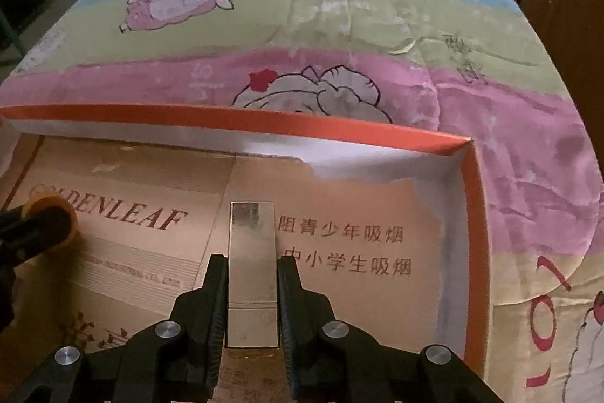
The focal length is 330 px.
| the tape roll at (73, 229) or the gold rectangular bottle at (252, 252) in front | the gold rectangular bottle |
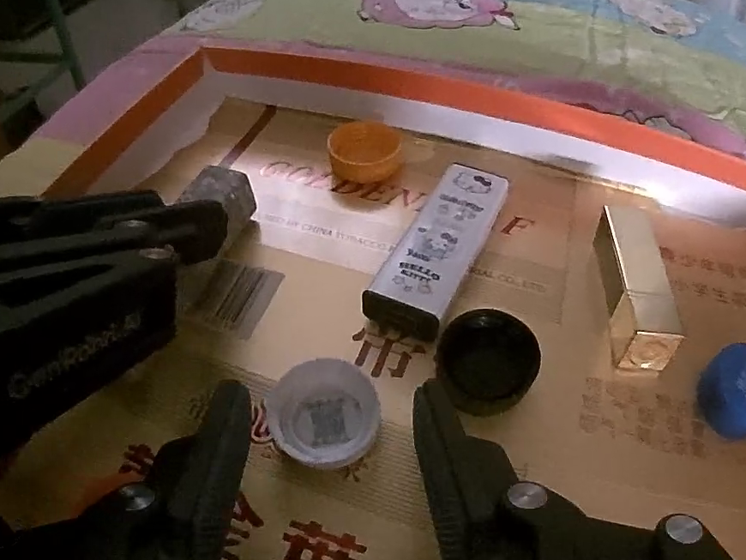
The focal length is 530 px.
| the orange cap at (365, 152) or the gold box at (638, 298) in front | the gold box |
